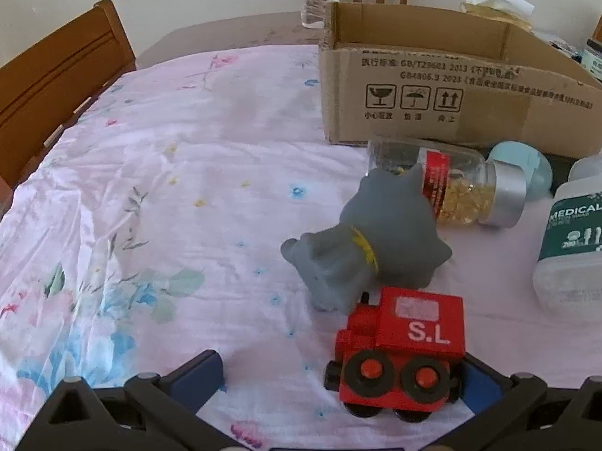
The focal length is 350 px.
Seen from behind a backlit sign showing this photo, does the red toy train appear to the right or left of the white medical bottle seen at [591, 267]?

right

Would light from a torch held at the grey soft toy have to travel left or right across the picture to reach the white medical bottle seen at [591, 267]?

right

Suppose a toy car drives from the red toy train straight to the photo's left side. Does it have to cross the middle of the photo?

yes

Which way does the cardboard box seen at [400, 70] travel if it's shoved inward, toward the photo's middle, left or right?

left

